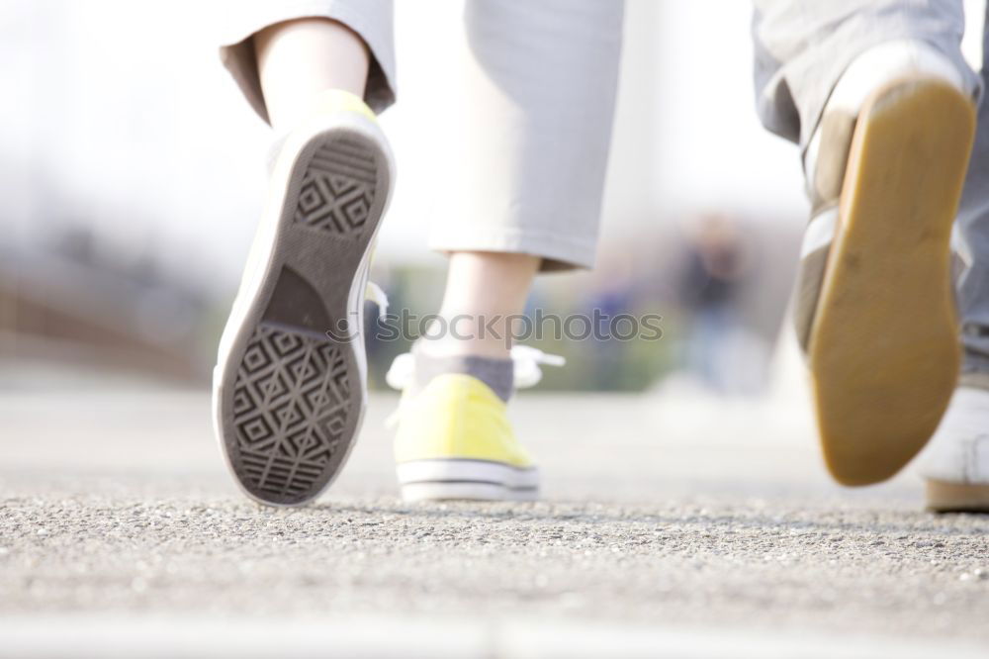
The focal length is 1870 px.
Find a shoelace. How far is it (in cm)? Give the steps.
Location: (519, 363)
Edge pixels: (389, 385), (565, 359)
Apparent size = sqrt((565 - 389)**2 + (385 - 359)**2) = 178 px
Real size ~ 12.5 cm
Depth = focal length * real size / apparent size = 1870 * 12.5 / 178 = 131.3 cm
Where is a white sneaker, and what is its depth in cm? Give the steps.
Location: (305, 308)
Edge pixels: (269, 501), (343, 94)
Apparent size = sqrt((343 - 269)**2 + (501 - 94)**2) = 414 px
Real size ~ 24.1 cm
Depth = focal length * real size / apparent size = 1870 * 24.1 / 414 = 108.9 cm
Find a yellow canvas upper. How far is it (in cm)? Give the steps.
Location: (457, 423)
Edge pixels: (401, 414), (531, 457)
Apparent size = sqrt((531 - 401)**2 + (457 - 414)**2) = 137 px
Real size ~ 9.1 cm
Depth = focal length * real size / apparent size = 1870 * 9.1 / 137 = 124.2 cm
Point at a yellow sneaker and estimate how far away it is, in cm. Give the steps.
Location: (463, 435)
Edge pixels: (398, 412), (538, 469)
Apparent size = sqrt((538 - 398)**2 + (469 - 412)**2) = 151 px
Real size ~ 10.0 cm
Depth = focal length * real size / apparent size = 1870 * 10.0 / 151 = 123.8 cm
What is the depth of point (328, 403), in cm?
110.8
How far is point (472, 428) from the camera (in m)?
1.229
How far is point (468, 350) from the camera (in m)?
1.259
